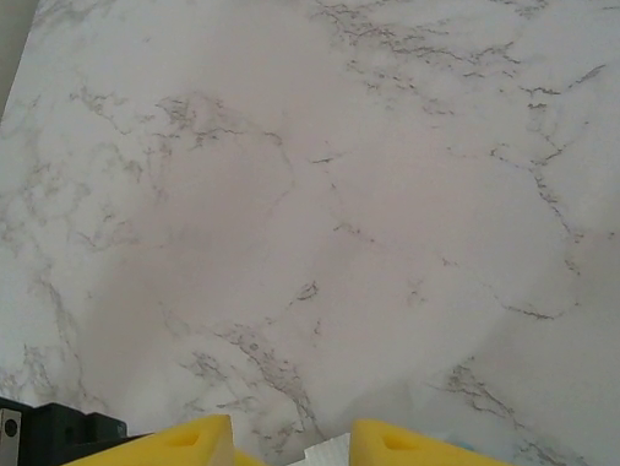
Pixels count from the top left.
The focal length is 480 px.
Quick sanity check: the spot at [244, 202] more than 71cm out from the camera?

No.

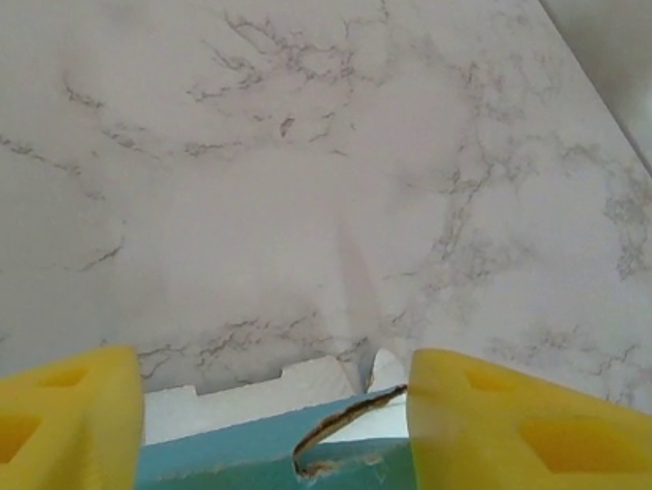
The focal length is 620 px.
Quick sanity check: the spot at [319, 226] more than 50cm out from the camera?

No.

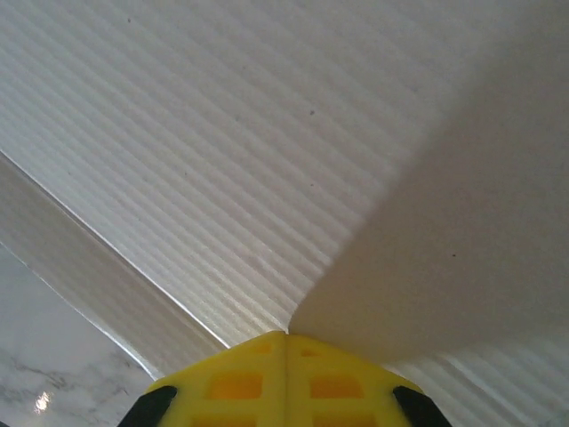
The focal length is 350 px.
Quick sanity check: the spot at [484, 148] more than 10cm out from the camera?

No.

